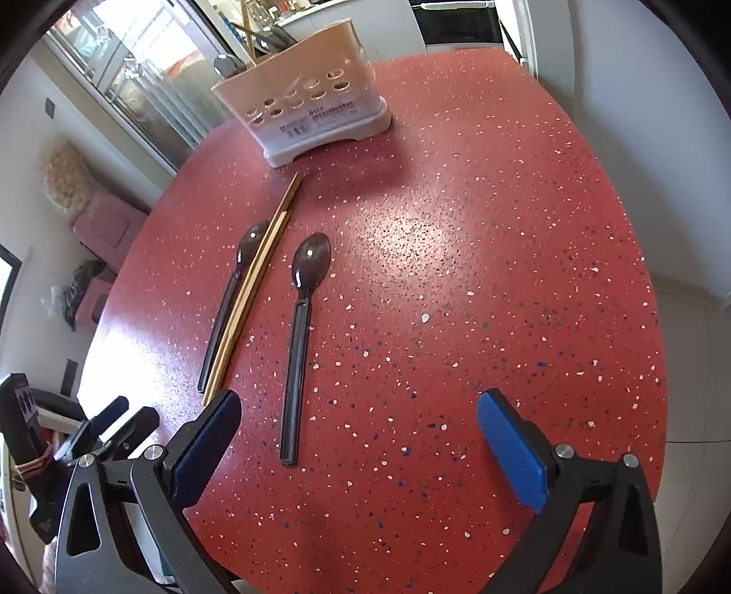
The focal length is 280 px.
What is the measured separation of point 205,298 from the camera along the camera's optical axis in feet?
0.785

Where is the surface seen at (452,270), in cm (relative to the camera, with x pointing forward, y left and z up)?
(16.0, -5.6, 2.5)

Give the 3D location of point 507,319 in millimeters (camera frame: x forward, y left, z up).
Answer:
(136, -80, -4)

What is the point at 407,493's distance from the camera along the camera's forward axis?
118 mm

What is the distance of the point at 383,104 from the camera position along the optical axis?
236 mm

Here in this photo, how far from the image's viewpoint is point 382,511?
0.385 feet

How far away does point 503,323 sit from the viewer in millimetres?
136

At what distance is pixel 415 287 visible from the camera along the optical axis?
0.541 ft

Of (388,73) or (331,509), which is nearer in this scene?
(331,509)

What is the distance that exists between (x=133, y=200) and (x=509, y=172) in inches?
69.50

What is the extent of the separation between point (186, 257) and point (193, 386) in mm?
174

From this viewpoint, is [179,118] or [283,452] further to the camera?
[179,118]

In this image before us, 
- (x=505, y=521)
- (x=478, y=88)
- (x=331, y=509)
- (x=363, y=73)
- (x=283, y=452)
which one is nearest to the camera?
(x=505, y=521)

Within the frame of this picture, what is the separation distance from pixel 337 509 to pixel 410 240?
6.70 inches

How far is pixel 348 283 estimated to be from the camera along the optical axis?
184mm

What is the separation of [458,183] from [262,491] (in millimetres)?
253

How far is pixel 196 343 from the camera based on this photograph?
21.9 centimetres

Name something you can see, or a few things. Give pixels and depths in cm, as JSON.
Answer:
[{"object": "holder", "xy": [306, 114], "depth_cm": 23.0}, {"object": "chopsticks", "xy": [251, 283], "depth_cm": 21.3}]
